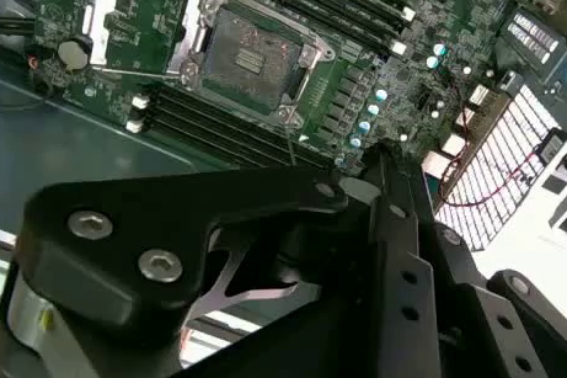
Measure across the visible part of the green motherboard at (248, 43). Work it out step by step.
Real span ≈ 31.9 cm
Opposite edges: (36, 43), (495, 43)
Apparent span = 495 − 36 = 459 px
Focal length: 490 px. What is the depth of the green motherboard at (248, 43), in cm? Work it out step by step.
Depth = focal length × real span ÷ apparent span = 490 × 31.9 ÷ 459 = 34.1 cm
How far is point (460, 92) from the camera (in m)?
0.344
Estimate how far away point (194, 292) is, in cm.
7.4
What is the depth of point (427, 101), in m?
0.349
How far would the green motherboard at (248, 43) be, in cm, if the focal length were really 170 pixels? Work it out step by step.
Depth = focal length × real span ÷ apparent span = 170 × 31.9 ÷ 459 = 11.8 cm
